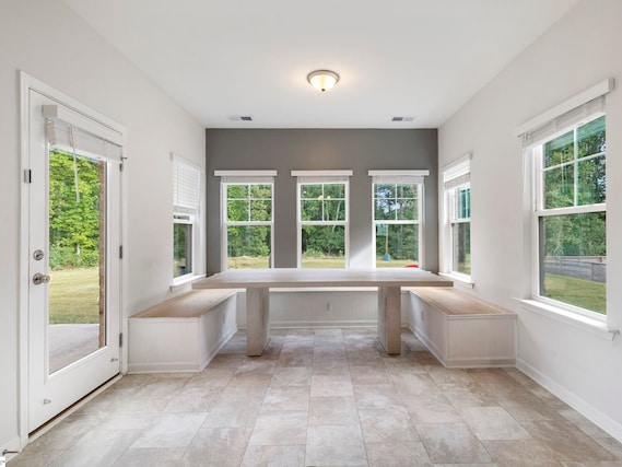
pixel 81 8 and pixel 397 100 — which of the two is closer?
pixel 81 8

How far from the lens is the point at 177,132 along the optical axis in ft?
12.9

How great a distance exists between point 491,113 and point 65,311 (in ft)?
13.2

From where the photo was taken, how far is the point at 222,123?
4562mm

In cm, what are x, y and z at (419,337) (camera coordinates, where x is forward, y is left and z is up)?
(396, -130, -124)

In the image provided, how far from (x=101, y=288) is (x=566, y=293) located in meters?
3.64

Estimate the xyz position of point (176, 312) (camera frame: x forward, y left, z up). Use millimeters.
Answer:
(3250, 1276, -751)

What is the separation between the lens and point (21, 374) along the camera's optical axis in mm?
1976

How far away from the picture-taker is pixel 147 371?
10.0ft

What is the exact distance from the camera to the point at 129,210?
3010mm

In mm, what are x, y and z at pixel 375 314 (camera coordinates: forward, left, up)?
(4485, -876, -1091)

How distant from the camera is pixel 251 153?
4.79 m

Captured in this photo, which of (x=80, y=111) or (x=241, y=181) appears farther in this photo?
(x=241, y=181)

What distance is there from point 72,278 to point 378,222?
11.8 ft

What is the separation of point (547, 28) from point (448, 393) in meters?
2.85

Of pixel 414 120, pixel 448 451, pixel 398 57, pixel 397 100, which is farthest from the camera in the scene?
pixel 414 120

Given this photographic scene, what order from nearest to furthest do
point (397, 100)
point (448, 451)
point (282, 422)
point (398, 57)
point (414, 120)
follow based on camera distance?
point (448, 451) < point (282, 422) < point (398, 57) < point (397, 100) < point (414, 120)

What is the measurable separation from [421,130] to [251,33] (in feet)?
9.82

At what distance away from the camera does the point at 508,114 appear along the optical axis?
299cm

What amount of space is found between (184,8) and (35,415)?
2.74m

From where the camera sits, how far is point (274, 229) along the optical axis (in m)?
4.83

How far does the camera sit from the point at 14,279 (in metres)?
1.95

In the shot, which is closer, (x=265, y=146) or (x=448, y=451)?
(x=448, y=451)
